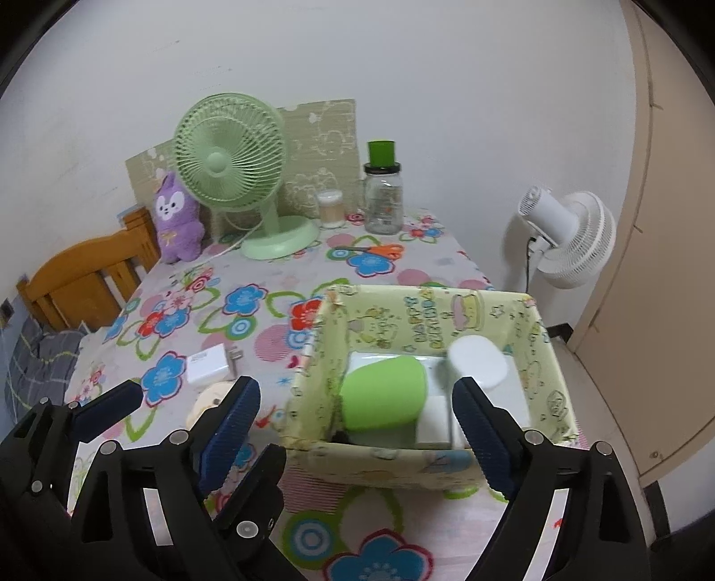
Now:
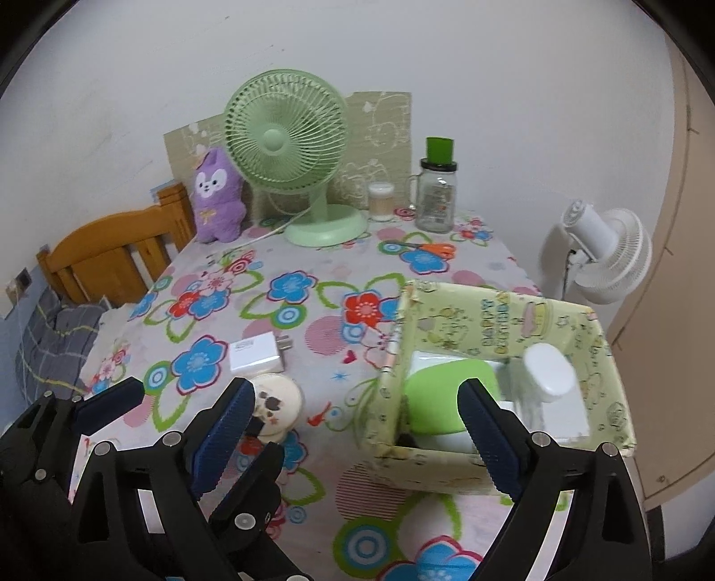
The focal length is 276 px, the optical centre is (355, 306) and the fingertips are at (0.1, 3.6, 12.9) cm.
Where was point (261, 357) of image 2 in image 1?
[213, 368]
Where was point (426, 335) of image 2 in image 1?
[359, 336]
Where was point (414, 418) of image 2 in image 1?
[348, 416]
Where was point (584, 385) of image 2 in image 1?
[524, 374]
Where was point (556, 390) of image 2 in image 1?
[486, 383]
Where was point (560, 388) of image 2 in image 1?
[490, 380]
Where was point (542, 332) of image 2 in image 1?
[477, 324]
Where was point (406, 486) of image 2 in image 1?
[346, 480]
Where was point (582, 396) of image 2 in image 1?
[522, 386]
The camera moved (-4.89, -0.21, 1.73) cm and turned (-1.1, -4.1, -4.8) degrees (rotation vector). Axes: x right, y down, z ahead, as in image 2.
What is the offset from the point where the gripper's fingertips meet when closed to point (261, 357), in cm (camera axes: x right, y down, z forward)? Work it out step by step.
Match in image 1: (213, 368)
Lens distortion: too large to triangulate
Depth ≈ 27.7 cm
Right of the camera ≈ -10.0 cm
Down from the camera ≈ 5.5 cm
From the fingertips = (right, down, depth) − fingertips = (-10.0, 5.5, 27.7) − (0.1, 3.6, 12.9) = (-10.1, 1.9, 14.8) cm
Between the fingers? no
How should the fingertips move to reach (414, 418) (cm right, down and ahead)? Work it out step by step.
Match in image 1: (348, 416)
Lens distortion: too large to triangulate
Depth ≈ 21.6 cm
Right of the camera ≈ 5.0 cm
Down from the camera ≈ 9.5 cm
From the fingertips = (right, down, depth) − fingertips = (5.0, 9.5, 21.6) − (0.1, 3.6, 12.9) = (4.9, 5.9, 8.7) cm
Between the fingers? no
